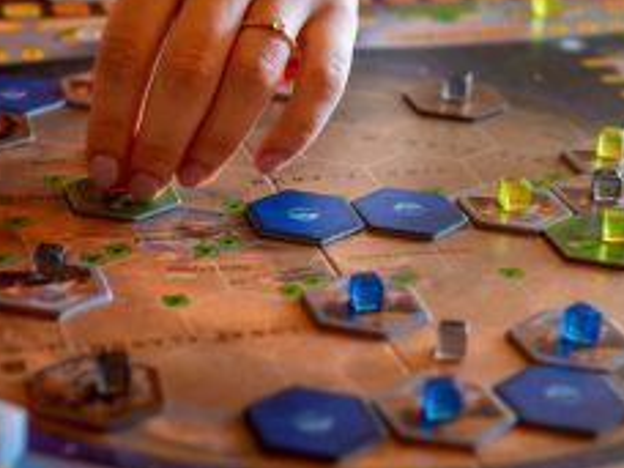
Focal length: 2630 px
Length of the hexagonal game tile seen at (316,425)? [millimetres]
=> 40 millimetres
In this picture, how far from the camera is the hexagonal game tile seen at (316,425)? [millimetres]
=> 761 millimetres
